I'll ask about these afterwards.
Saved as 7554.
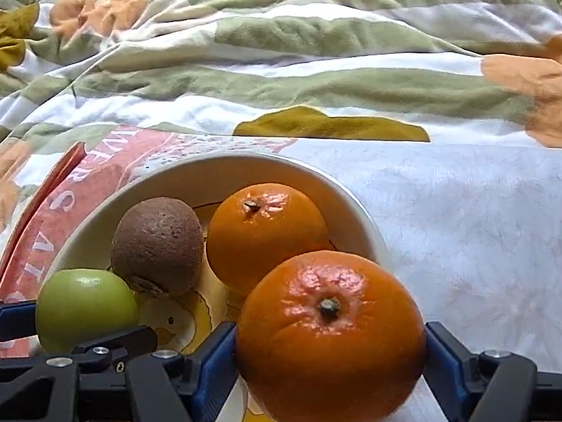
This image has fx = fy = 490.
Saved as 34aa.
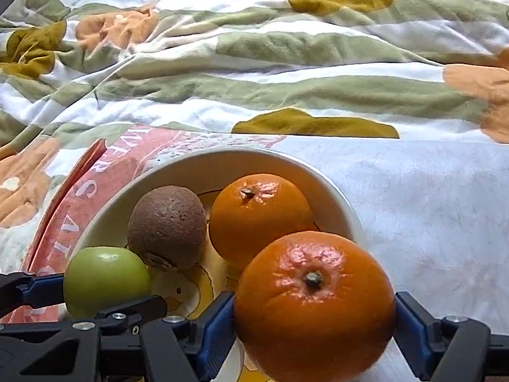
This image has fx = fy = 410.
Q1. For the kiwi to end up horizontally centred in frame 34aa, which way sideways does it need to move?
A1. right

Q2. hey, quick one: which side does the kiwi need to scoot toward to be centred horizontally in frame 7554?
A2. right

